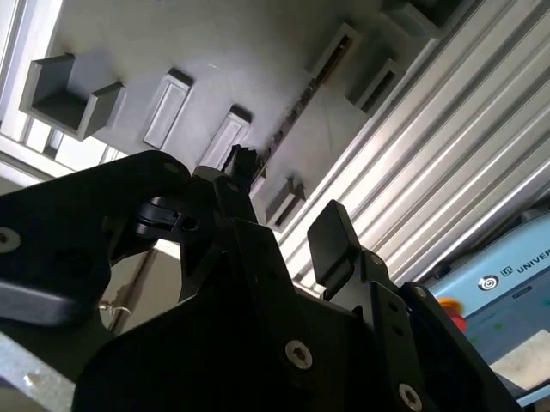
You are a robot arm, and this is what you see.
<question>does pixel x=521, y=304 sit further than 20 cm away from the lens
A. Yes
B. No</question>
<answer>A.</answer>
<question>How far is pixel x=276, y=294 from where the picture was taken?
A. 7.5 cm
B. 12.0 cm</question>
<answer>A.</answer>
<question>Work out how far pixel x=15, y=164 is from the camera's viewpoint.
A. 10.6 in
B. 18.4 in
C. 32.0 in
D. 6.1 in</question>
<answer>A.</answer>
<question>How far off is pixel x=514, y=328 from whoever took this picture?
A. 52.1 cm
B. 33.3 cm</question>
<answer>B.</answer>
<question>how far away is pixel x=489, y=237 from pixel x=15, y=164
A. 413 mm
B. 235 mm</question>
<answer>A.</answer>
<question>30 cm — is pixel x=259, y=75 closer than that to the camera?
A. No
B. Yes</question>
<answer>B.</answer>
